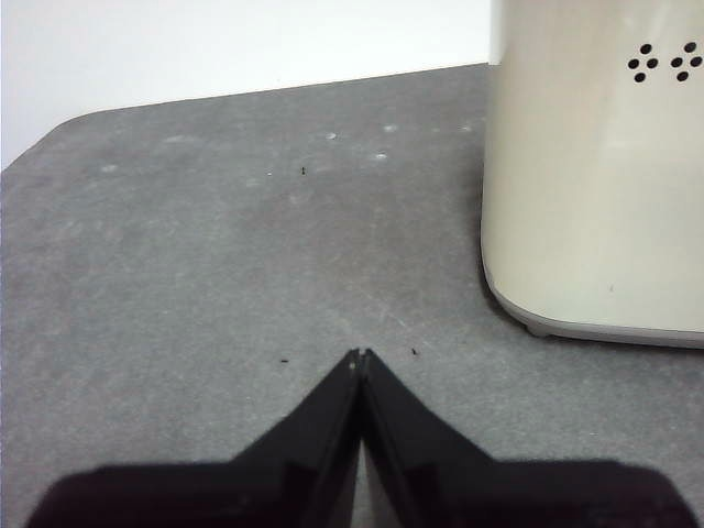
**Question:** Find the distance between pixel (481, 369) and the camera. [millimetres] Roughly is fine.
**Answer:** 255 millimetres.

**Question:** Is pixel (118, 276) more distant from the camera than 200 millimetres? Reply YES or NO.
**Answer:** YES.

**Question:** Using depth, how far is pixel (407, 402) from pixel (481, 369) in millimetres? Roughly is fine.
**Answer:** 166 millimetres.

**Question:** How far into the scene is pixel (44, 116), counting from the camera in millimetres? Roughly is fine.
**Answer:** 684 millimetres.

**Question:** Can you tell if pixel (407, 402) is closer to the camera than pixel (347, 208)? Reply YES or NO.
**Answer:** YES.

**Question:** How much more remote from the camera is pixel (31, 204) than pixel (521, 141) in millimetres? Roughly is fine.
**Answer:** 268 millimetres.

